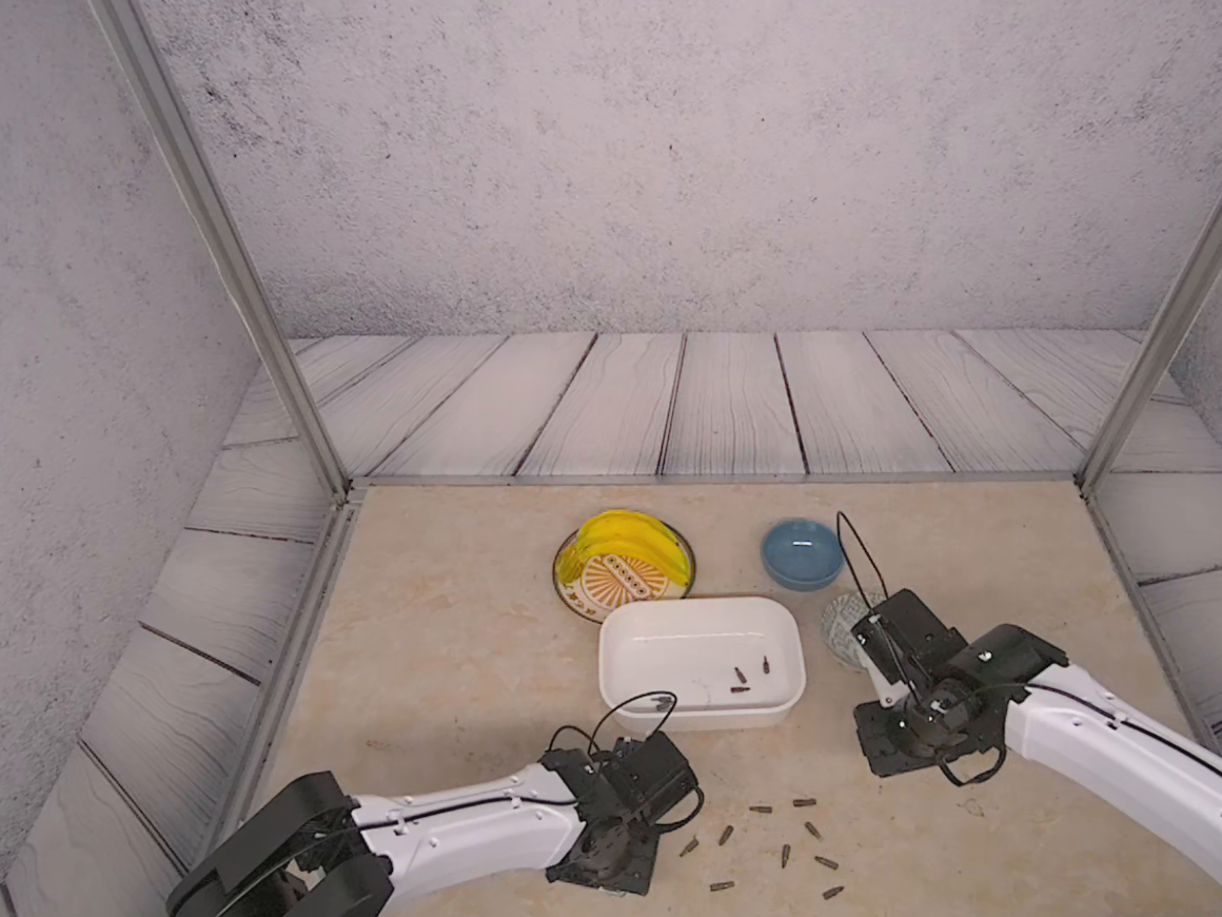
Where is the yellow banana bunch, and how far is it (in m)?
(614, 531), 1.093 m
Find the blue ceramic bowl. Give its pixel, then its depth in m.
(802, 557), 1.113 m
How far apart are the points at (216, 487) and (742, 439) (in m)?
0.71
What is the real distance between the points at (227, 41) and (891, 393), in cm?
89.6
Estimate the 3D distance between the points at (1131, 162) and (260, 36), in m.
0.95
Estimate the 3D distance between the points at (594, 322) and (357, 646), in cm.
53.4
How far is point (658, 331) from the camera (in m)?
1.08
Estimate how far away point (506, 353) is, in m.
1.10
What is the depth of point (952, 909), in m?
0.83
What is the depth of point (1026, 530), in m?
1.17
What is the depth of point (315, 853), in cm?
49.1
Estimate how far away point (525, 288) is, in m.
1.03
